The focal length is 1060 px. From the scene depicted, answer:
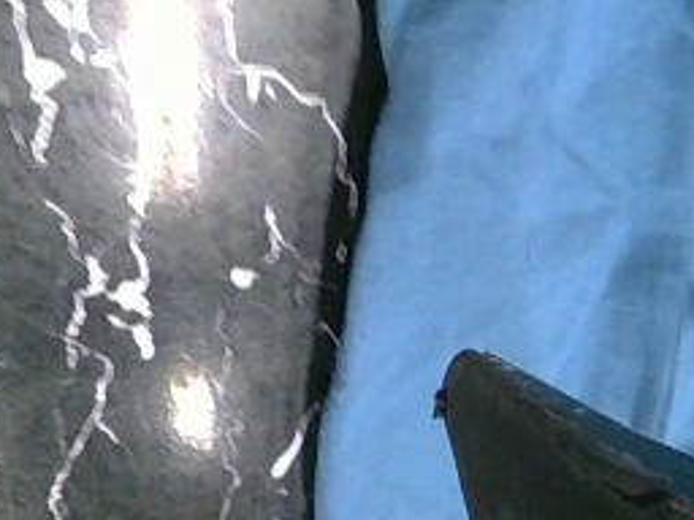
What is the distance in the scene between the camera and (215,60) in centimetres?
25.3

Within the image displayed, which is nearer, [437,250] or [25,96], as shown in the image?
[25,96]

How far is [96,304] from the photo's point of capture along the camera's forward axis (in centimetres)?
27.9

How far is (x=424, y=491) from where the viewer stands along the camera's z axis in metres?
0.351

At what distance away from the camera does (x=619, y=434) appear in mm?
117

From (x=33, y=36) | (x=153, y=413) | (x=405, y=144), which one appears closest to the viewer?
(x=33, y=36)

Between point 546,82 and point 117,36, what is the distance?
105mm

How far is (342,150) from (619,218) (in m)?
0.086

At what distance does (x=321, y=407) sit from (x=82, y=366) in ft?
0.254

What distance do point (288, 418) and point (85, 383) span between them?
6.6 centimetres

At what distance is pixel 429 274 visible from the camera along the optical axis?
11.45 inches

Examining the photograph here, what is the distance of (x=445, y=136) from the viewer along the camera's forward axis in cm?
26.0

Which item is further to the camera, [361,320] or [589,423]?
[361,320]

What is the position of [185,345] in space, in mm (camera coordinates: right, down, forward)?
(-46, 24, 297)

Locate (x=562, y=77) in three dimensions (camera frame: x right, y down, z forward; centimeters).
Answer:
(5.2, -4.5, 27.2)

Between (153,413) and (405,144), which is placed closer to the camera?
(405,144)

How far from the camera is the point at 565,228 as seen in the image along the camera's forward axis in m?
0.308

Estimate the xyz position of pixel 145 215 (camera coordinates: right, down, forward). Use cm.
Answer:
(-5.2, -1.2, 26.9)

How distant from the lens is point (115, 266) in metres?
0.275

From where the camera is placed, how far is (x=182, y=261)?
28.2 cm

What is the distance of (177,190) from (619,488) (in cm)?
18.5

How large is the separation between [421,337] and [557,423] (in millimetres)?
189

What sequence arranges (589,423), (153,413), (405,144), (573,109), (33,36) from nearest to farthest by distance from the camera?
1. (589,423)
2. (33,36)
3. (405,144)
4. (573,109)
5. (153,413)
